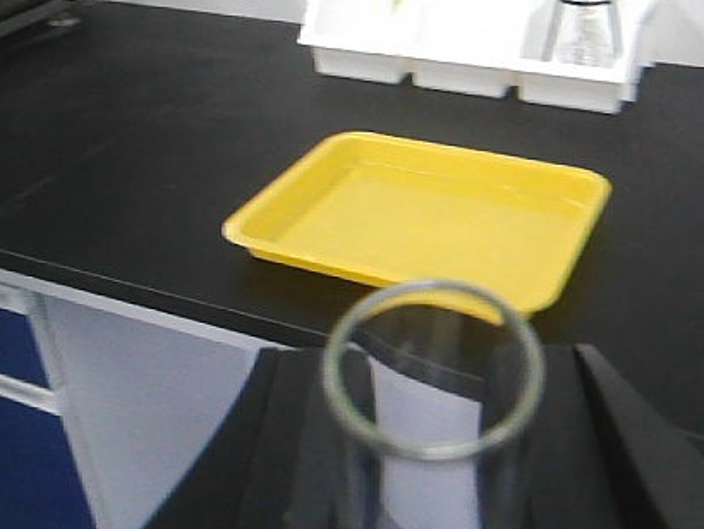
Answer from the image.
d_depth(the tray at <423, 218>, pixel <685, 486>) = 802mm
the wider test tube at <431, 528> distance to camera = 99mm
range the tray at <423, 218> to pixel <685, 486> = 806mm
pixel <244, 318> depth value = 776mm
further back: pixel <54, 327> or pixel <26, 21> = pixel <26, 21>
